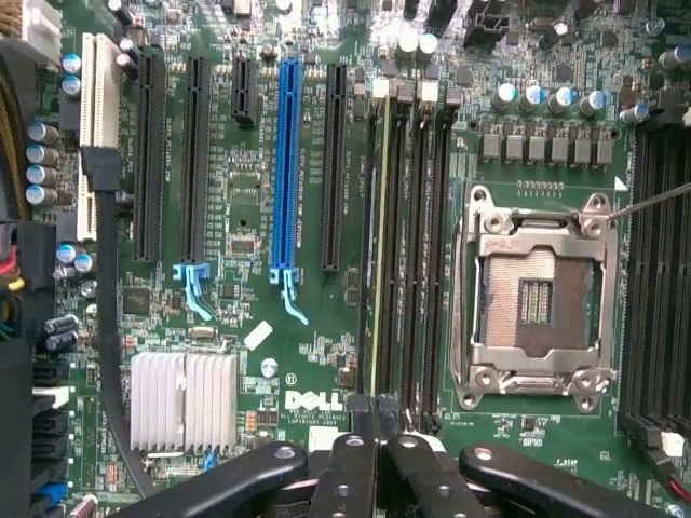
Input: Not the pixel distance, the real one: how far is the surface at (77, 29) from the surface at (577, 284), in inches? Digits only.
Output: 9.9
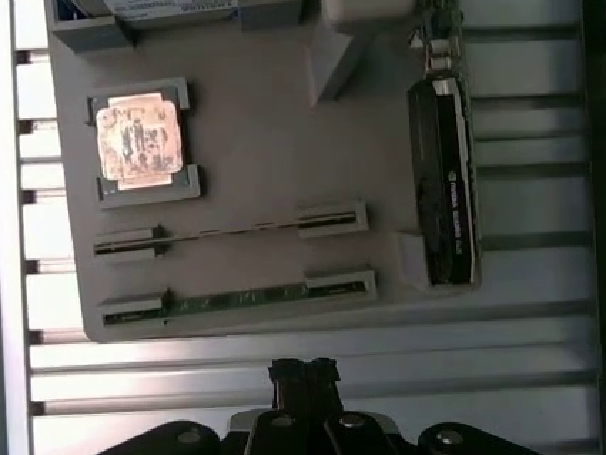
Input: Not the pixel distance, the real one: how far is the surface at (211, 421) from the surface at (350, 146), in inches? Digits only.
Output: 6.8
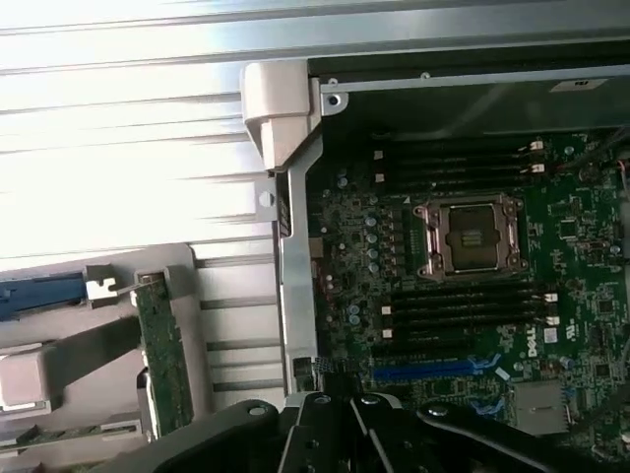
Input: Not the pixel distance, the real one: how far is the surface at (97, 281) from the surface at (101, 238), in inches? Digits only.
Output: 2.1
